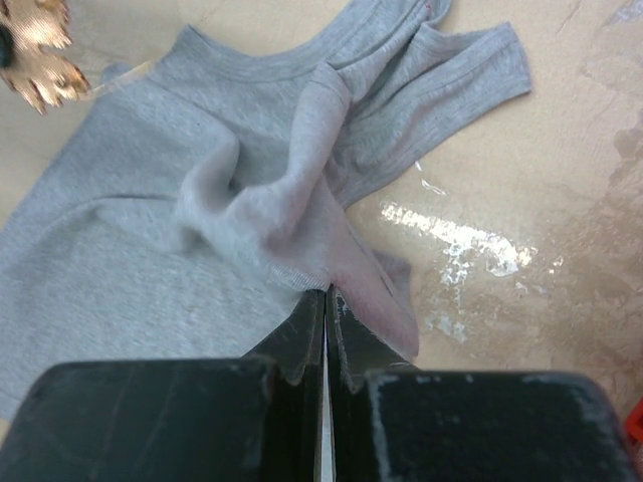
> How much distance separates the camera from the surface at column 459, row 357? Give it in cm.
It's about 25.9 centimetres away.
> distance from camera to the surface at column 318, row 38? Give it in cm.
Depth: 28.1 centimetres.
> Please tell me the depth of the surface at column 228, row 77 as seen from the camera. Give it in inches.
The camera is 11.6 inches from the surface at column 228, row 77.
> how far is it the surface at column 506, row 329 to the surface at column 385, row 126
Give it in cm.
Around 15.4 centimetres, point to point.
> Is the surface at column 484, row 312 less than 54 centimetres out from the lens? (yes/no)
yes
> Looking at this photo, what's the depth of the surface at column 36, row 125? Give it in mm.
Estimated at 331 millimetres.
